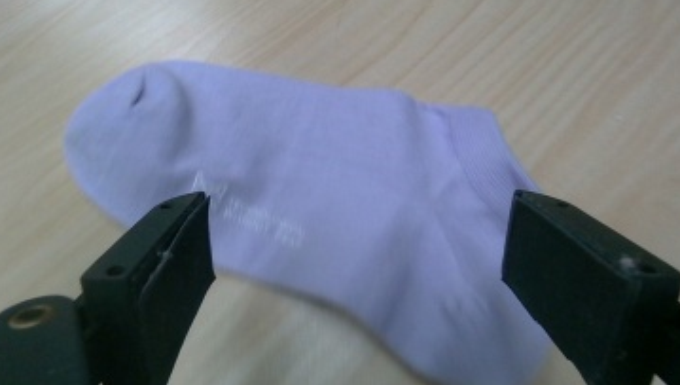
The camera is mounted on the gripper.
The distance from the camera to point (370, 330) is 13 centimetres.
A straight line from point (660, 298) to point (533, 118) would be 11 centimetres long.
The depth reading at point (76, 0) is 20 centimetres.
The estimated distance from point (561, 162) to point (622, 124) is 3 centimetres.
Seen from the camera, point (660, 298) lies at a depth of 6 centimetres.
